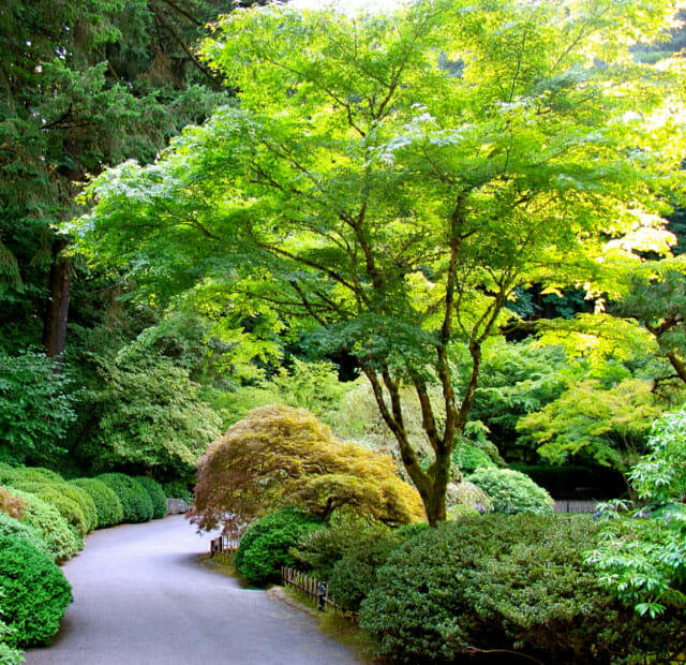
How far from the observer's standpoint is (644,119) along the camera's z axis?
5.96 meters

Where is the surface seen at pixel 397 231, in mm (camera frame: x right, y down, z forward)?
(718, -1343, 8070)

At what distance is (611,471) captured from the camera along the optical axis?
24766 millimetres

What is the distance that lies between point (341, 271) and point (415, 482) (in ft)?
9.34

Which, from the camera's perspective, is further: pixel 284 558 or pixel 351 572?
pixel 284 558

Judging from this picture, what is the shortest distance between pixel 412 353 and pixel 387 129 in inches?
91.5

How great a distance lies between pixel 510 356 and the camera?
23.0 m

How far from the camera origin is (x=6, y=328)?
1648 centimetres

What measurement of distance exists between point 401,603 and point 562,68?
20.2 ft

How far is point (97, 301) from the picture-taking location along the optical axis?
18938 mm

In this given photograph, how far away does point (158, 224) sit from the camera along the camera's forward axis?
21.4ft

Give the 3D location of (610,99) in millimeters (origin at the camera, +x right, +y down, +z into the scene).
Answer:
(2980, -2598, 6781)

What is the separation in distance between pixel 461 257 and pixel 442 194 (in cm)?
132

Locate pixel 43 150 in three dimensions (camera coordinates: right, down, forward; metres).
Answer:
(-6.57, -3.98, 13.34)

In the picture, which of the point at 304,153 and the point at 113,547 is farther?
the point at 113,547

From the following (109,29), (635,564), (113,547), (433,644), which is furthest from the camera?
(109,29)

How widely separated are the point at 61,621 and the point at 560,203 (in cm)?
690

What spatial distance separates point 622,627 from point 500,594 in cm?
86

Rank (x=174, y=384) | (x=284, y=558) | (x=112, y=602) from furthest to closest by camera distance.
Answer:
(x=174, y=384)
(x=284, y=558)
(x=112, y=602)

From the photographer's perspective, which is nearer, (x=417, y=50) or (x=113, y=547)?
(x=417, y=50)

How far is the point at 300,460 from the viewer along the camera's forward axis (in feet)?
32.3

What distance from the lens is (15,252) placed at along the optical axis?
15.5 meters

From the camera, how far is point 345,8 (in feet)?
21.5
